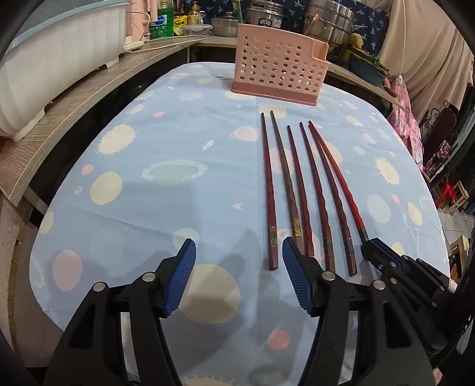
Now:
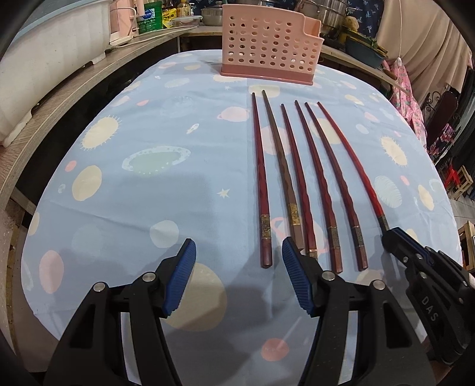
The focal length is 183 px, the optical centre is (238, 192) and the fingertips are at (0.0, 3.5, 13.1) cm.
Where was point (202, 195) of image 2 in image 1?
[218, 207]
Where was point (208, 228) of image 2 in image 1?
[224, 236]
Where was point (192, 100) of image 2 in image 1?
[206, 116]
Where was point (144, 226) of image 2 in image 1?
[167, 232]
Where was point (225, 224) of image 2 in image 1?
[239, 233]
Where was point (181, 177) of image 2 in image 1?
[199, 190]
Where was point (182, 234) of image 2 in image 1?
[202, 240]
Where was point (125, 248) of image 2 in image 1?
[148, 251]
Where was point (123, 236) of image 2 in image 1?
[146, 240]
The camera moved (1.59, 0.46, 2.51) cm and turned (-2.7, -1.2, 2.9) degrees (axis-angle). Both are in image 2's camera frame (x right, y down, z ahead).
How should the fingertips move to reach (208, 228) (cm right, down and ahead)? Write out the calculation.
In image 1: (224, 236)
Lens distortion: small
Without the rotation = (224, 236) rotated by (2.7, 1.2, -2.9) degrees = (230, 227)
Parallax in x = 230 − 208 = 22 px
Pixels from centre = 230 − 238 = -8 px
Depth = (focal length × move right − pixels from centre × move ahead) ÷ parallax = (183 × 1.59 − (-8) × 2.51) ÷ 22 = (290.97 − (-20.08)) ÷ 22 = 311.05 ÷ 22 = 14.1 cm
Right of the camera = (x − centre x) × depth ÷ focal length = (208 − 238) × 14.1 ÷ 183 = -2.3 cm
Down from the camera = (y − centre y) × depth ÷ focal length = (228 − 192) × 14.1 ÷ 183 = 2.8 cm
Offset = (right, down, depth) − fingertips = (-2.3, 2.8, 14.1) − (0.0, 3.5, 13.1) = (-2.3, -0.7, 1.0) cm
Is that point where the fingertips would close? maybe
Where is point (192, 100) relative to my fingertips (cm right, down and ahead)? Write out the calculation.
In image 1: (206, 116)
Lens distortion: too large to triangulate
Depth ≈ 23.2 cm
Right of the camera ≈ -6.5 cm
Down from the camera ≈ -13.1 cm
Offset = (right, down, depth) − fingertips = (-6.5, -13.1, 23.2) − (0.0, 3.5, 13.1) = (-6.5, -16.6, 10.1) cm
Is that point where the fingertips would close? no
